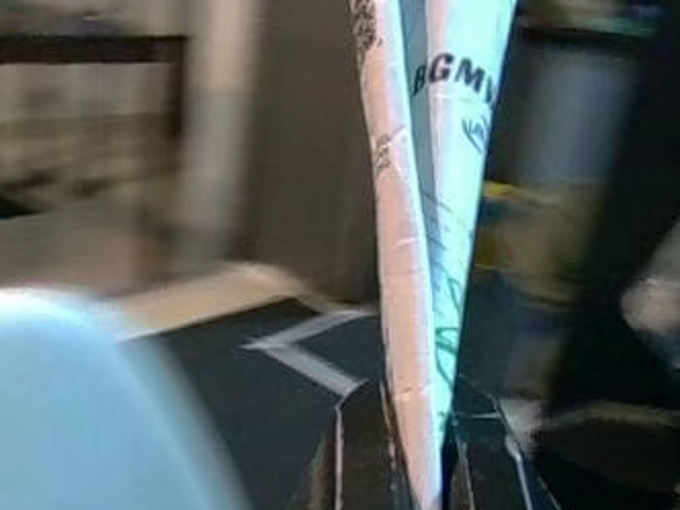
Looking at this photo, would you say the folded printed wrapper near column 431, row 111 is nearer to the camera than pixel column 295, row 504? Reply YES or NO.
NO.
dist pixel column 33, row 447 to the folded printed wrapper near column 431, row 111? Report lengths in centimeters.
Somewhere around 36.2 centimeters.
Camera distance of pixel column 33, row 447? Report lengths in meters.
0.410 meters.
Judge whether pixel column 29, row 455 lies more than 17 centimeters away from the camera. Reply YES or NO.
YES.
